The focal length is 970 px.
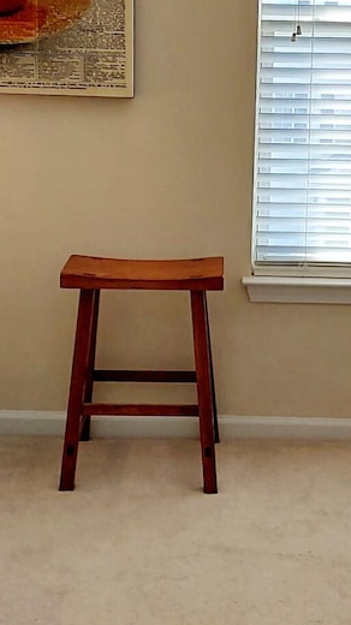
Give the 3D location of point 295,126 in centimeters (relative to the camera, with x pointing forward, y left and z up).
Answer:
(286, -36, 56)

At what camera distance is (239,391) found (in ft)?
10.0

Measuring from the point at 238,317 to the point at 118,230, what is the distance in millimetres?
457

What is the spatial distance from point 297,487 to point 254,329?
0.50 metres

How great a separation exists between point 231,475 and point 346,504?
0.35 meters

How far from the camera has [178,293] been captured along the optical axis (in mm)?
2968

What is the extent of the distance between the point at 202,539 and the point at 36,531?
42cm

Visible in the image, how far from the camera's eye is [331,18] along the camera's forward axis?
276cm

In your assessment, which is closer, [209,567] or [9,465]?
[209,567]

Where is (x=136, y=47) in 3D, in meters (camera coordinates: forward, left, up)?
(2.79, 0.12, 0.78)

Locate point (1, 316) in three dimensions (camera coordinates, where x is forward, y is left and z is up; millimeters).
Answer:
(3029, 537, -10)

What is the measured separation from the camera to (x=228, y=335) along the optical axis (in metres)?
3.01

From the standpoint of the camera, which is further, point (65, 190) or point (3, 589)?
point (65, 190)

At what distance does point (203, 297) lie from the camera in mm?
2689

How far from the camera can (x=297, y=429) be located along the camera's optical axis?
3070 mm

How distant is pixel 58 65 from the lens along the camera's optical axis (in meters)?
2.79

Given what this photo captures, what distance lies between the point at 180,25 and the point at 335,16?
0.46 m

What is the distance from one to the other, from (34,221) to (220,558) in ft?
3.78

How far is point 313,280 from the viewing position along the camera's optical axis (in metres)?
2.94

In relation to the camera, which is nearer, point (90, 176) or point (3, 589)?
point (3, 589)

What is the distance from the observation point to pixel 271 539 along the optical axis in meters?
2.53
